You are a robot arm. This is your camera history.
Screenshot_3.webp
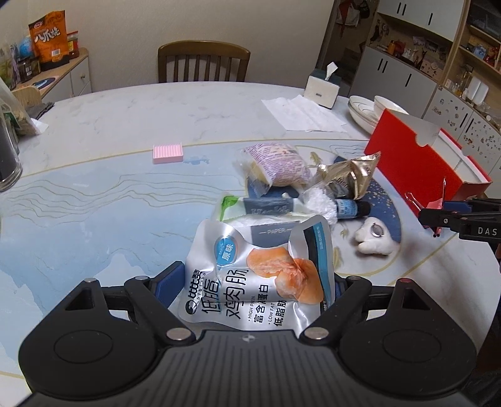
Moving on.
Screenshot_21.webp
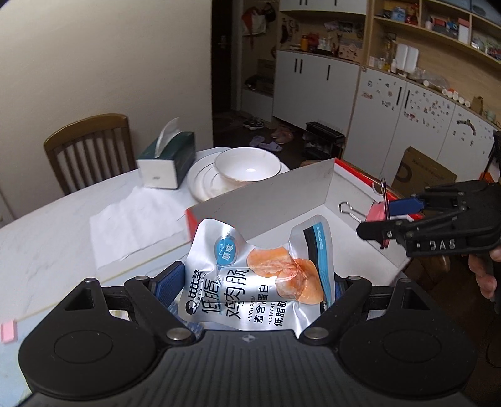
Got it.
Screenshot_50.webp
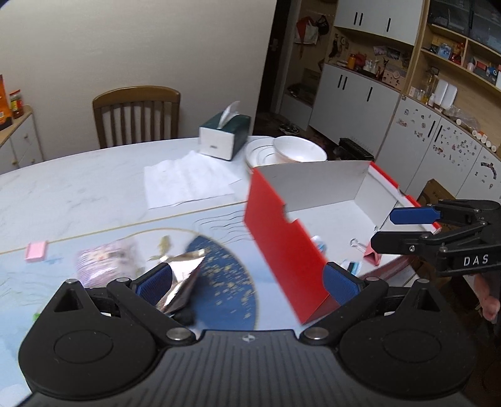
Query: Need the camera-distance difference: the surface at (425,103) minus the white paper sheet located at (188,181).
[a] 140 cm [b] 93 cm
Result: [b] 93 cm
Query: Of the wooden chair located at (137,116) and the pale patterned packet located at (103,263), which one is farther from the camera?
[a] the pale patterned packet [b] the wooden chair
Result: [b] the wooden chair
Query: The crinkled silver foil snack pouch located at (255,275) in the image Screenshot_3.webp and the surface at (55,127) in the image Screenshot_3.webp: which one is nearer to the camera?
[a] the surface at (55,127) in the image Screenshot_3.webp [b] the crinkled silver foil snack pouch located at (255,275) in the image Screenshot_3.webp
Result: [b] the crinkled silver foil snack pouch located at (255,275) in the image Screenshot_3.webp
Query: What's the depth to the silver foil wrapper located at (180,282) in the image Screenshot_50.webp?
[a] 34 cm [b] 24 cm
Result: [b] 24 cm
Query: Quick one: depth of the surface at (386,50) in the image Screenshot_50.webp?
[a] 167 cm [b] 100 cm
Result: [a] 167 cm
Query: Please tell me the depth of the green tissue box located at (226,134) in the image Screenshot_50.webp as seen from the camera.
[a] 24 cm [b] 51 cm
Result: [b] 51 cm
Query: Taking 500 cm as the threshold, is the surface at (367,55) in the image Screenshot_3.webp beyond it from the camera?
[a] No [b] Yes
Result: [a] No
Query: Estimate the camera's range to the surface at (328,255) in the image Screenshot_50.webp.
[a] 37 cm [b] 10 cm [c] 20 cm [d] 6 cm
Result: [a] 37 cm
